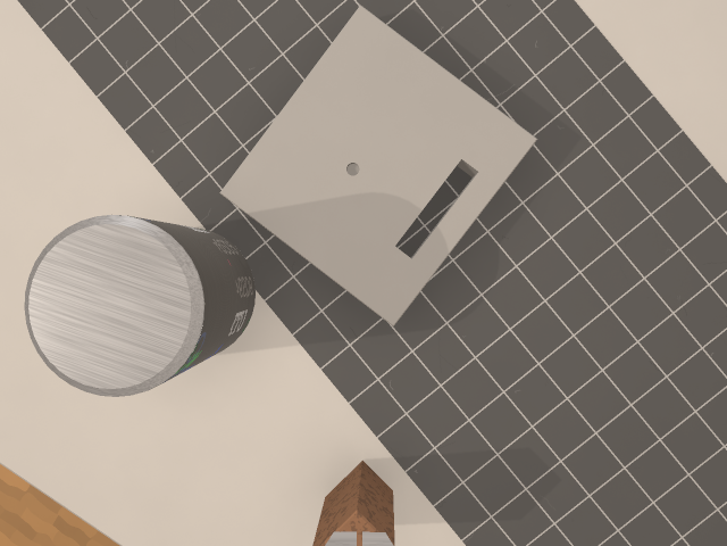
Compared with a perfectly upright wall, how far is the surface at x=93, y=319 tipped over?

around 90 deg

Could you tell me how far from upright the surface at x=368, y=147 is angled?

around 90 deg

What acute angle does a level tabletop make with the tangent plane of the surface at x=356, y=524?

around 0 deg

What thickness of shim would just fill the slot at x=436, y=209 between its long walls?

around 0.4 in

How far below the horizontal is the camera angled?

around 88 deg

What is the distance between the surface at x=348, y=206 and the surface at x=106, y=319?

around 5.4 in

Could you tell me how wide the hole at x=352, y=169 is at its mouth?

around 0.3 in

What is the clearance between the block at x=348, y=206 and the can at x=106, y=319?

around 0.8 in

